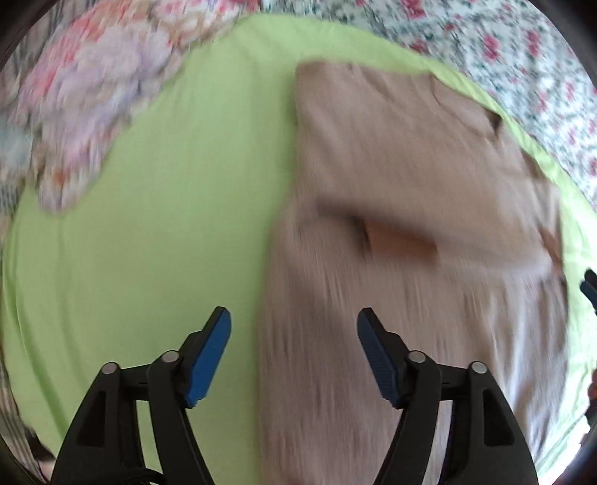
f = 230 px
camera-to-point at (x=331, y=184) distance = 146 millimeters
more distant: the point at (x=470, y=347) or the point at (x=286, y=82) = the point at (x=286, y=82)
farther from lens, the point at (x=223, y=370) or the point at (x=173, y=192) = the point at (x=173, y=192)
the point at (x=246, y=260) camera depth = 179 millimeters
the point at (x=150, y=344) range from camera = 154 millimeters
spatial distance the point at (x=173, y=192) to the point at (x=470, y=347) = 285 millimeters
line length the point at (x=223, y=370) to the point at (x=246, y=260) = 91 millimeters
